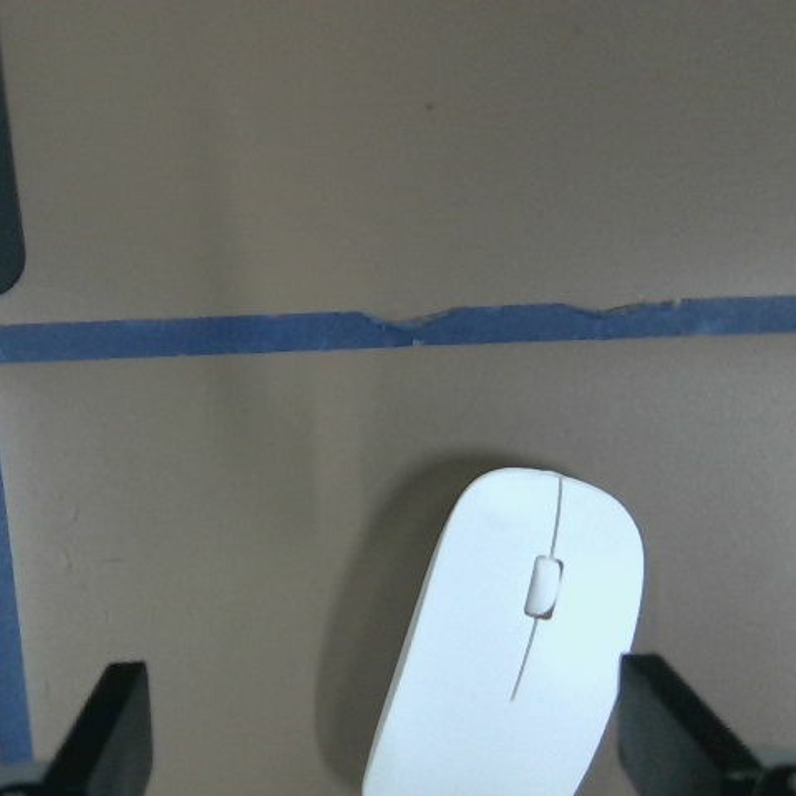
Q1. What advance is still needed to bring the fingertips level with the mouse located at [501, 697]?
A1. 3.5 centimeters.

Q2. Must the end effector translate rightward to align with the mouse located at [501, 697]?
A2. Yes.

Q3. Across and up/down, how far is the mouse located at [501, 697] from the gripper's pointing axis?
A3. Right 3.4 centimeters, down 2.2 centimeters.

